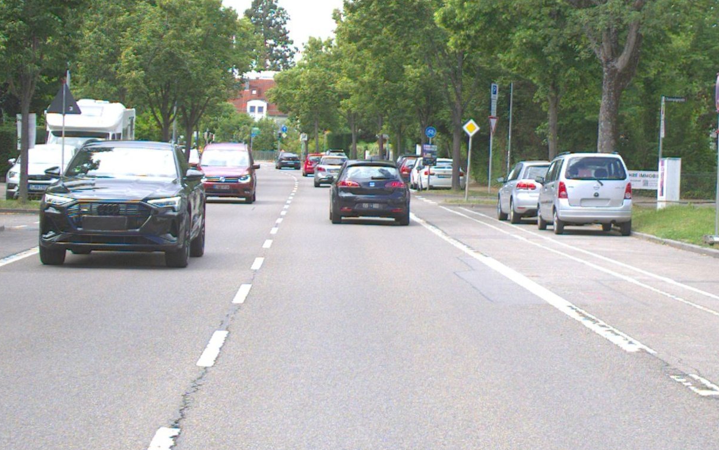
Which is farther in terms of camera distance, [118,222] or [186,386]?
[118,222]

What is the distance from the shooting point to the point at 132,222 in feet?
87.5

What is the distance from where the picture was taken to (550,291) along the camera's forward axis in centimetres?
2368

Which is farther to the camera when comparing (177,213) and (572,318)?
(177,213)

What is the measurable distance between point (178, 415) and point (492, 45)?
54.6 m

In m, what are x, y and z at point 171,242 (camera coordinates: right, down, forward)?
(-2.47, 0.22, 26.74)

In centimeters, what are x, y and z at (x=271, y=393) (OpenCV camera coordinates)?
(-57, 107, 1314)

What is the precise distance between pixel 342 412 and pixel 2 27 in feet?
117

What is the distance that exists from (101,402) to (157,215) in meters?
14.2

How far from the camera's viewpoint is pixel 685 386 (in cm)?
1405

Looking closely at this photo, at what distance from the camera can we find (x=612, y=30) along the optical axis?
5413 cm

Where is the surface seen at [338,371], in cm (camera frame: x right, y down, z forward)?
(-15, 104, 1456)

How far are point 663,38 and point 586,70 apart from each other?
250cm

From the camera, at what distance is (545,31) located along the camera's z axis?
201 ft

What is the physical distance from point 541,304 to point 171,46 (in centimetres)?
5175

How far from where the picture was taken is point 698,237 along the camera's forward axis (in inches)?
1492

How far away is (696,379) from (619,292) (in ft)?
30.0

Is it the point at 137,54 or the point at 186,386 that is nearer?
the point at 186,386

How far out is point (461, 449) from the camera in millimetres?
10840

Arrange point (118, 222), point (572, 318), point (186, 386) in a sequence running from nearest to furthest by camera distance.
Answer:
1. point (186, 386)
2. point (572, 318)
3. point (118, 222)

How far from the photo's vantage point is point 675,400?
13227mm

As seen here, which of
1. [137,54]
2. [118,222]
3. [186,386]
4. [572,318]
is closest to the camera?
[186,386]

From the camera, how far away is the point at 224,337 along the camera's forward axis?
16881 mm
